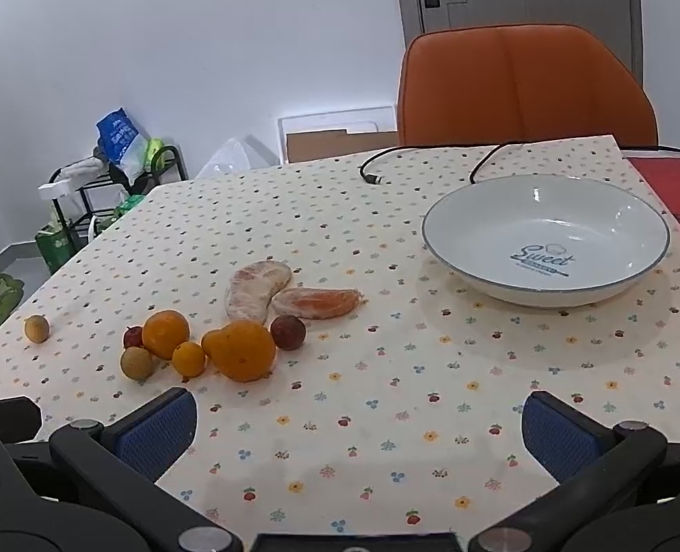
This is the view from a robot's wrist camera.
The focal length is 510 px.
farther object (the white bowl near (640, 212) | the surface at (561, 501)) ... The white bowl near (640, 212)
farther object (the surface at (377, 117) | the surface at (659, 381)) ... The surface at (377, 117)
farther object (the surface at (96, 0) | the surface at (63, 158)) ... The surface at (63, 158)
